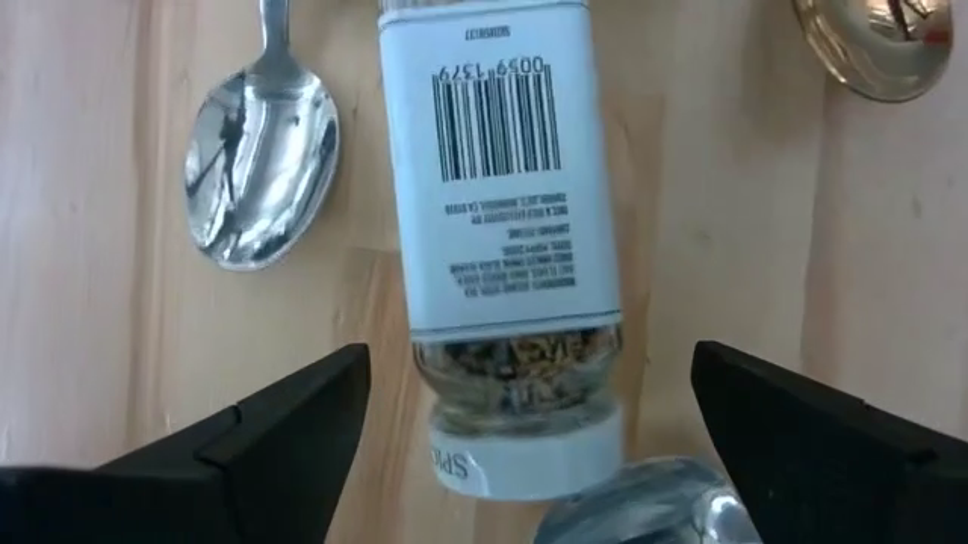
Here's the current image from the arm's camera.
(1) What planar nudge makes the fingers point straight at the spice jar at (499,227) in meters?
Solution: I'd say 0.008 m to the left and 0.033 m up.
